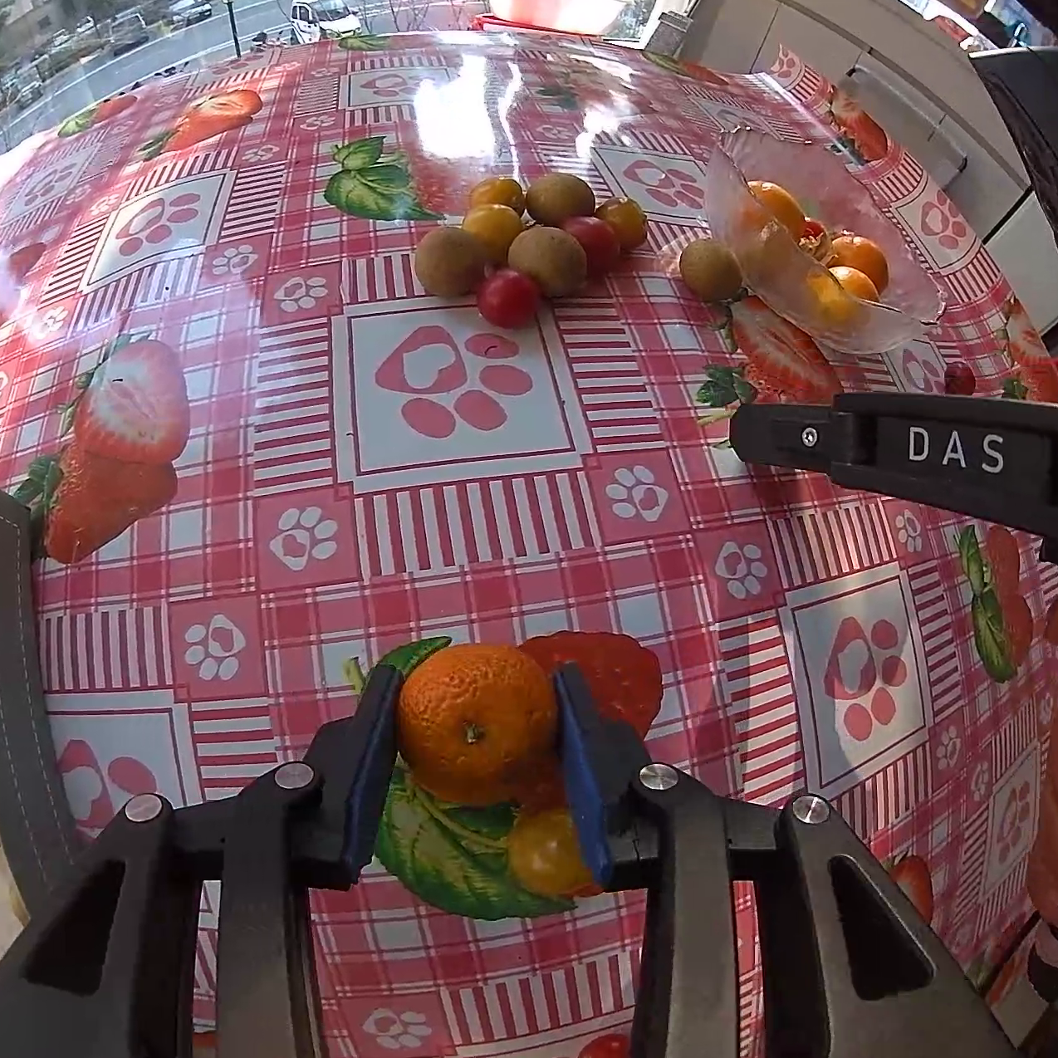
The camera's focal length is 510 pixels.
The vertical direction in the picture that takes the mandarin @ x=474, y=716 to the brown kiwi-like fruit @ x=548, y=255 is up.
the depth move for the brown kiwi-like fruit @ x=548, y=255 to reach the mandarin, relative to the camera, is closer
